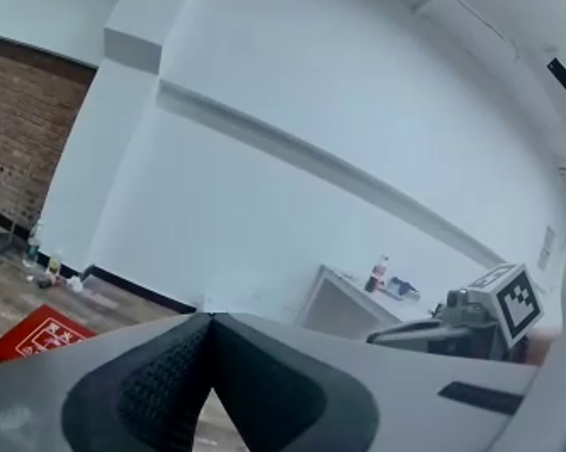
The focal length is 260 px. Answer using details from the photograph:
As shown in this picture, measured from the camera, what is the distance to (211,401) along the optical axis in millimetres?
1240

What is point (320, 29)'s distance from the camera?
1602 mm

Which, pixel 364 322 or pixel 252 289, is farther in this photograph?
pixel 364 322

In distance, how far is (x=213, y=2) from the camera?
1.329 metres

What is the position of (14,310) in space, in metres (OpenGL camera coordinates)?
(-1.273, -0.490, -0.824)

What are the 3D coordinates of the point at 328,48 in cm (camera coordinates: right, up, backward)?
(39.6, 124.6, -164.5)

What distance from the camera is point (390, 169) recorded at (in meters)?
1.948

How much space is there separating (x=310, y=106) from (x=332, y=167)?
0.481 metres

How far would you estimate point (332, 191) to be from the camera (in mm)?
1967

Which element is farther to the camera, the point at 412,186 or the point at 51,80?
the point at 412,186

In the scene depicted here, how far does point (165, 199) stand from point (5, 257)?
117.4 cm

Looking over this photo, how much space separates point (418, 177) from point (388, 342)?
82.26 inches

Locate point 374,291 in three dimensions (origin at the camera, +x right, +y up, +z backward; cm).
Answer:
(61.7, -43.6, -176.9)

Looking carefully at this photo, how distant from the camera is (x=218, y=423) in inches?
42.33

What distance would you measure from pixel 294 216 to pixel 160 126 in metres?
1.151

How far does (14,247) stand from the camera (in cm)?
117.9

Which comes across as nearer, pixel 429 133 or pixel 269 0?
pixel 269 0

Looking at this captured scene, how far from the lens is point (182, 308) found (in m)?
1.777

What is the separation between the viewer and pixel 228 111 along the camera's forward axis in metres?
1.583

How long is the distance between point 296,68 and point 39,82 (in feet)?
6.346

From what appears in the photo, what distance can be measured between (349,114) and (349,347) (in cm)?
192.6
